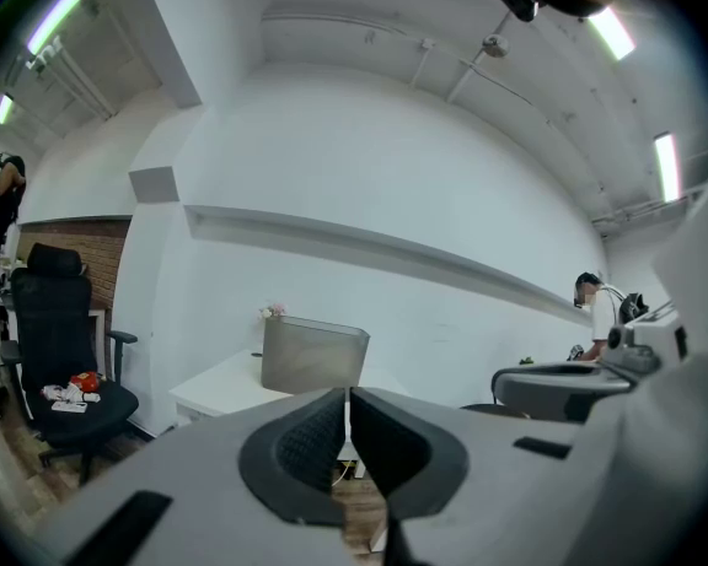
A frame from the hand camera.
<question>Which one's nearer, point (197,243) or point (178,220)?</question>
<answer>point (178,220)</answer>
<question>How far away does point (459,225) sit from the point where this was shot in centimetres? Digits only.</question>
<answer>105.0</answer>
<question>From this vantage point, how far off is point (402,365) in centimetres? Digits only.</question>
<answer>106.6</answer>
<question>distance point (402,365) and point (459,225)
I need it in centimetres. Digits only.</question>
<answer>93.1</answer>
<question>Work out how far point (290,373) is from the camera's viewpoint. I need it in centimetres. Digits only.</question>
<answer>54.8</answer>
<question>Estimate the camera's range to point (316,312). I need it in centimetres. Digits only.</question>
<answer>99.1</answer>
